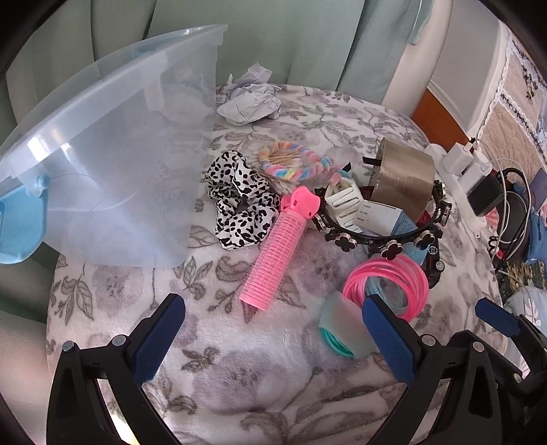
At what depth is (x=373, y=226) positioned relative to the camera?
0.15 meters

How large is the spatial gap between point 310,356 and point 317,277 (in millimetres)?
69

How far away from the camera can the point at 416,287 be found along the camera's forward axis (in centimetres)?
12.4

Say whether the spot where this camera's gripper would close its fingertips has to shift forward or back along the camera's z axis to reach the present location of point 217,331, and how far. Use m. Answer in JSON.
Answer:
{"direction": "forward", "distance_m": 0.020}

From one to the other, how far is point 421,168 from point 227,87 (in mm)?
280

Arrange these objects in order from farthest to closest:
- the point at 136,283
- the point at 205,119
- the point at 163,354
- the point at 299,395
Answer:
1. the point at 205,119
2. the point at 136,283
3. the point at 299,395
4. the point at 163,354

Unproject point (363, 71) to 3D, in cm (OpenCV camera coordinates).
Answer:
(19.1, -34.4, 30.9)

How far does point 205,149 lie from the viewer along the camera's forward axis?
9.36 inches

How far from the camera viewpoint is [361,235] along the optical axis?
5.57 inches

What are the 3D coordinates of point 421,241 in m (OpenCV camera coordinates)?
(0.104, 0.005, 0.119)

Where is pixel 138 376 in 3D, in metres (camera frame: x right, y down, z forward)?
(-0.049, 0.052, 0.052)

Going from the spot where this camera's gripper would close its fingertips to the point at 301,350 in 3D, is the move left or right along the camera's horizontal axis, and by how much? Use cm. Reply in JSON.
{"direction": "right", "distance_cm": 2.4}

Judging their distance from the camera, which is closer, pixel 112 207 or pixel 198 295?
pixel 112 207

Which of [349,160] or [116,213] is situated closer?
[116,213]

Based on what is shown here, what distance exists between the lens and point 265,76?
0.27m

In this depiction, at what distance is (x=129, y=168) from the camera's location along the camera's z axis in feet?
0.25

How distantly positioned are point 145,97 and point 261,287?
0.459 feet

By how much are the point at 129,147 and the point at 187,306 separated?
0.13m

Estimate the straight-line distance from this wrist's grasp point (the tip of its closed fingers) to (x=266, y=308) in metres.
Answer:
0.03

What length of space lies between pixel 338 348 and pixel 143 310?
0.17m

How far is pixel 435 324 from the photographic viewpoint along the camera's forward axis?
155mm

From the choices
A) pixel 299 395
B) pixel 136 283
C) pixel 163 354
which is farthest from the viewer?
pixel 136 283

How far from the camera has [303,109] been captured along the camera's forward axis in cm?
33.0

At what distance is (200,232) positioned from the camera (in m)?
0.20

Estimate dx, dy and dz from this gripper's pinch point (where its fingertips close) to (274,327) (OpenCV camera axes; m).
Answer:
(0.002, 0.039, 0.025)

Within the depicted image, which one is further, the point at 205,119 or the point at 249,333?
the point at 205,119

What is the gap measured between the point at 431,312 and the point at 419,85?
508 millimetres
